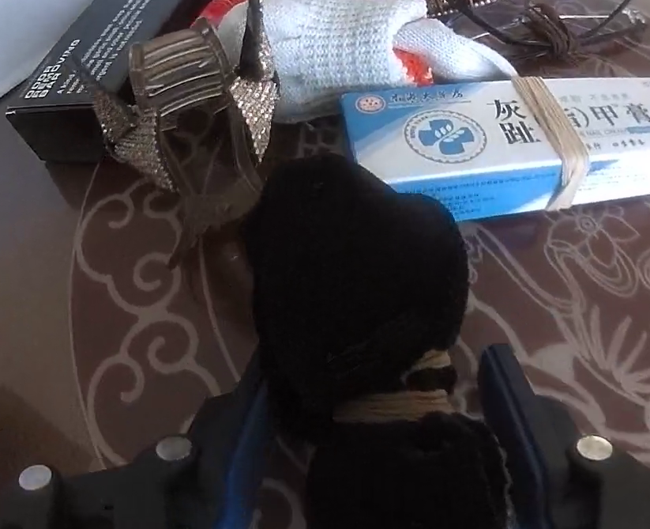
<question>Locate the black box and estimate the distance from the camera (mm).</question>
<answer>(x=110, y=58), 162 mm</answer>
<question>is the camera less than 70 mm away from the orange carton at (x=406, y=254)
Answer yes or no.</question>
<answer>not in view</answer>
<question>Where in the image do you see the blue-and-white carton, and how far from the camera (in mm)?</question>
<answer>(x=531, y=145), 130 mm</answer>
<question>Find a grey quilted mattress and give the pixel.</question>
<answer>no grey quilted mattress in view</answer>
